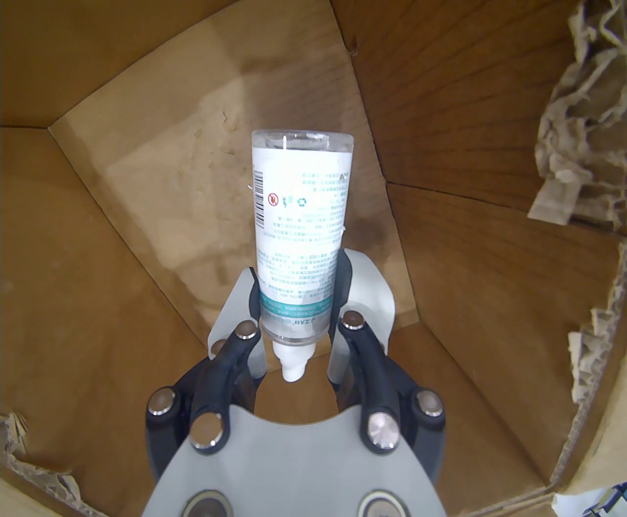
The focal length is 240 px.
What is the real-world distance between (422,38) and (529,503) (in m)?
0.228

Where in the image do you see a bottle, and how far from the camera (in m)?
(300,205), 0.090 m

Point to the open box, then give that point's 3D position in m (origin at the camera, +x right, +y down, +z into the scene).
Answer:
(464, 123), at (0.056, -0.049, 0.081)

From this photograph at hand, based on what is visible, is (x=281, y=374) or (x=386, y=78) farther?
(x=281, y=374)

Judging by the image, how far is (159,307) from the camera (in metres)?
0.211

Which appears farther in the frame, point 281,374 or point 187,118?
point 281,374

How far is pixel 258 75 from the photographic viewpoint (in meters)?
0.157

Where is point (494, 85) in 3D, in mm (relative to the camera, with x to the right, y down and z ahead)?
(54, -50, 63)

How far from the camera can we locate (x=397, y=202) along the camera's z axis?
0.178m

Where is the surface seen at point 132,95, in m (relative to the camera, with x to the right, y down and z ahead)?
(-0.123, -0.116, 0.157)

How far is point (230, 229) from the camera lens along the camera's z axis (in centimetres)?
20.1

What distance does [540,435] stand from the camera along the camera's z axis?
10.3cm

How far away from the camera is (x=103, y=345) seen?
0.492 feet

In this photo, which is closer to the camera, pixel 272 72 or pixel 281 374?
pixel 272 72

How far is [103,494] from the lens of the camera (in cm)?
11.7

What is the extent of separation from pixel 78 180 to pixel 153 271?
0.090 m

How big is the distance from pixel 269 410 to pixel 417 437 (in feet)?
0.630

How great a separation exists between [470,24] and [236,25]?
0.151 meters

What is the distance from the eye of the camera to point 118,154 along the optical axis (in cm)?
17.3
